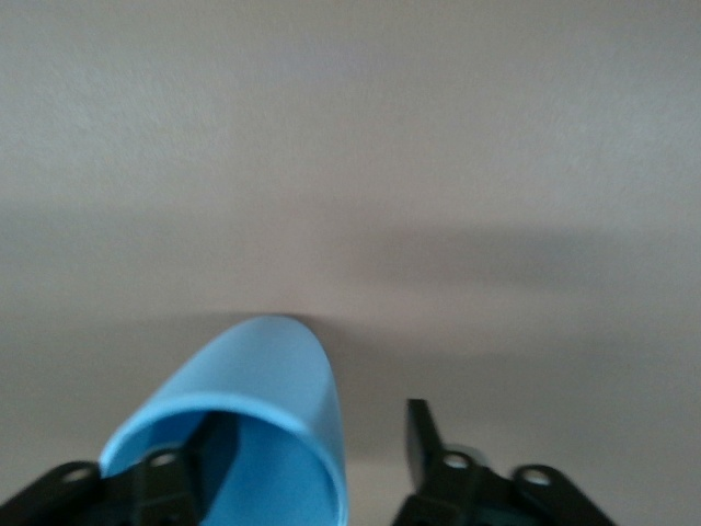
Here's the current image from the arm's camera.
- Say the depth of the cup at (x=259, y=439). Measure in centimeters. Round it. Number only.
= 19
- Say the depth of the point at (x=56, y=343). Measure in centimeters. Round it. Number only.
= 23
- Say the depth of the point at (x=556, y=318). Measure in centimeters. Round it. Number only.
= 23
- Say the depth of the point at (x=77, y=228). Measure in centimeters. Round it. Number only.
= 22
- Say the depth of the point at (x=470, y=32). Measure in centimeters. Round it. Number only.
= 20
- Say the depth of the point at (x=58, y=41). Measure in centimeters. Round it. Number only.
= 20
